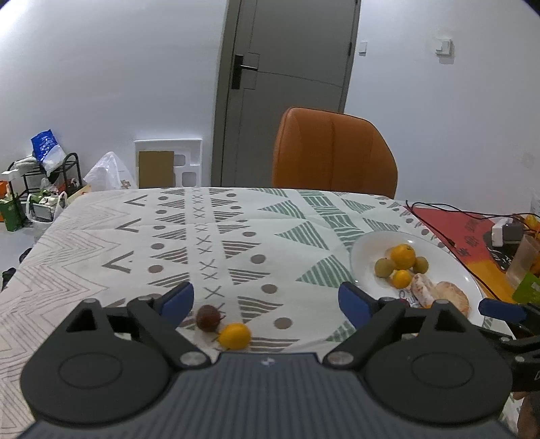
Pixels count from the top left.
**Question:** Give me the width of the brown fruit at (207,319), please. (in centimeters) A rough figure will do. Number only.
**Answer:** 2

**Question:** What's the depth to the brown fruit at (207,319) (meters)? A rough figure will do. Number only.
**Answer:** 0.21

